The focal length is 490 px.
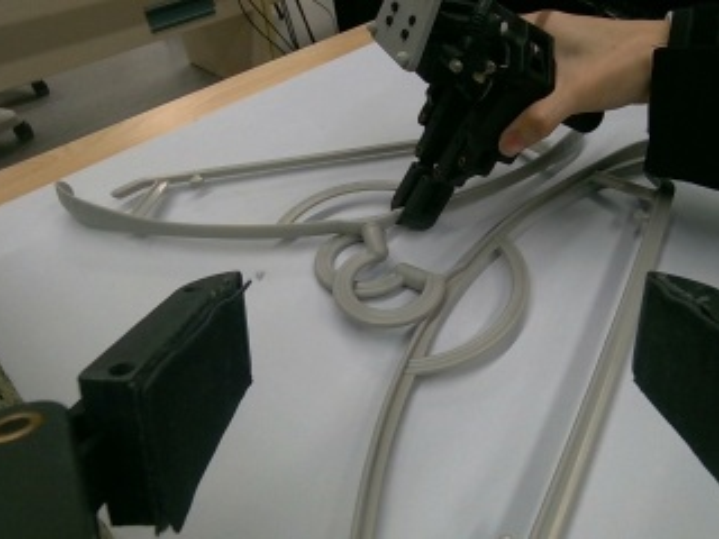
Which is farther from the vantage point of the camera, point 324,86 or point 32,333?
point 324,86

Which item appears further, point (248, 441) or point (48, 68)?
point (48, 68)

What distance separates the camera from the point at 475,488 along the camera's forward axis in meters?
0.209

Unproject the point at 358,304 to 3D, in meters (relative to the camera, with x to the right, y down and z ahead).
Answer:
(0.000, 0.020, 0.280)

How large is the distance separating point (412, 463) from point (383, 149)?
0.846ft

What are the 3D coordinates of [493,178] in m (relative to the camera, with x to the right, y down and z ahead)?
(0.103, -0.070, 0.368)

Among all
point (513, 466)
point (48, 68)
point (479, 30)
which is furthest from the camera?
point (48, 68)

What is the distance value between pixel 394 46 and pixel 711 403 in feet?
0.756

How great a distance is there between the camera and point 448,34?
0.246 meters

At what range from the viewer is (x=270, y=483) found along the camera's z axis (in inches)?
8.55

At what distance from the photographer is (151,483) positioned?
0.224 feet

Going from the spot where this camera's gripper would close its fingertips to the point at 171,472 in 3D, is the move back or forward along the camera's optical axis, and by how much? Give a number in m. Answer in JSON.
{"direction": "back", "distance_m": 0.040}

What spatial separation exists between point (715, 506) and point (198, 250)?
0.311m

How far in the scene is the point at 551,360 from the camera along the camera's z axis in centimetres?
25.2

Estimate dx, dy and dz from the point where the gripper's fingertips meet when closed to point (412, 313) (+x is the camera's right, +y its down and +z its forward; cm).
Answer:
(1.2, 1.8, 15.9)

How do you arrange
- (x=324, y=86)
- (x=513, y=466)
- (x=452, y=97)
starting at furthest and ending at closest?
1. (x=324, y=86)
2. (x=452, y=97)
3. (x=513, y=466)

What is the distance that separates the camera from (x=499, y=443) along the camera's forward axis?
222 mm

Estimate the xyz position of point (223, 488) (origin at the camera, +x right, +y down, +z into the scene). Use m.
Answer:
(-0.059, 0.096, 0.217)

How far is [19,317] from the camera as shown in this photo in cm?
29.6

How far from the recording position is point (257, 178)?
1.268 feet

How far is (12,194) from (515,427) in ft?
1.402

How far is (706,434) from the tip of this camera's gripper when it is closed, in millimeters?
57

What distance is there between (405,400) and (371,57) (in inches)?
16.99

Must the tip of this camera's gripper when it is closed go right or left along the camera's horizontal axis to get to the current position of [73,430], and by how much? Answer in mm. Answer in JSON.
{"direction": "left", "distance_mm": 55}

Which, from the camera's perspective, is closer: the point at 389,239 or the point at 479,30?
the point at 479,30

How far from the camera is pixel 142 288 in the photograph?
1.008 ft

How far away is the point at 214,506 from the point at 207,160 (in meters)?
0.280
